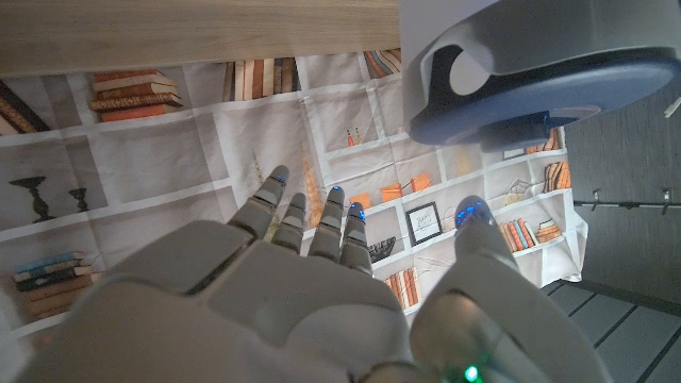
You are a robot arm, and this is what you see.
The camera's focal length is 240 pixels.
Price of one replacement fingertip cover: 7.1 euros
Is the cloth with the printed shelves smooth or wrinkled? The cloth is wrinkled, with visible creases.
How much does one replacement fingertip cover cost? One replacement fingertip cover costs 7.1 euros.
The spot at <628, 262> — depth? 143.3cm
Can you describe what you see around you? My grey robotic hand is in front of a creased cloth printed with white shelves holding books and ornaments. A grey and dark blue device is at the upper right, with a strip of wood-look surface along the top. A dark wall with a rail is on the right.
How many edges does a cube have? Twelve edges
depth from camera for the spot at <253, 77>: 55.3cm
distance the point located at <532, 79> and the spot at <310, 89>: 55.4cm
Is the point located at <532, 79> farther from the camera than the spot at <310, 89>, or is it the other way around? the spot at <310, 89>
